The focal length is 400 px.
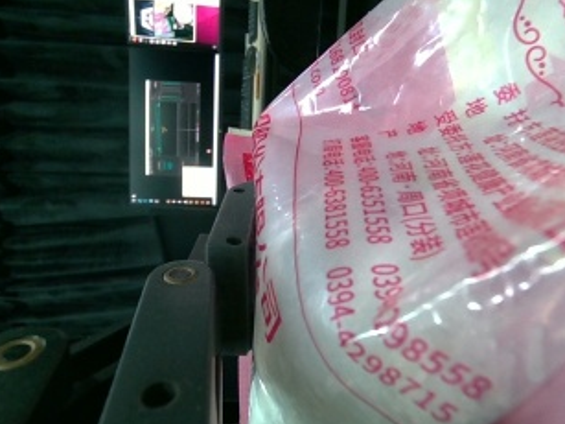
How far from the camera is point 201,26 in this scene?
1627 mm

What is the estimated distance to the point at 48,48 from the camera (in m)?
1.760

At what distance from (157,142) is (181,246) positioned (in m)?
0.472

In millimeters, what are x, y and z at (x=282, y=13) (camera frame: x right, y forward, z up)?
(0, 1138, 567)

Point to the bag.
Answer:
[473,233]

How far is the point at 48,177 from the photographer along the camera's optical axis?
1854 millimetres

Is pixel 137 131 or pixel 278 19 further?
pixel 137 131

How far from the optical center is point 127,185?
6.169 feet

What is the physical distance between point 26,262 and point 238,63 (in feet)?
4.486

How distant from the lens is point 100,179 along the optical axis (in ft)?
6.133

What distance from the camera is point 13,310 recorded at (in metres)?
1.942

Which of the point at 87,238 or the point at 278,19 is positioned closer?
the point at 278,19

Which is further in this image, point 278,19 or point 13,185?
point 13,185

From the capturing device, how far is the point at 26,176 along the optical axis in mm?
1847

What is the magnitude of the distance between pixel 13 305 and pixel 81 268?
378 millimetres

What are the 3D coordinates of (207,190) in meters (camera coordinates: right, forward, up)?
(-0.328, 1.745, 0.092)

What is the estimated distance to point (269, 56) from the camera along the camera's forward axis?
115.4cm

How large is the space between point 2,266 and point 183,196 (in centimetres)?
96.7
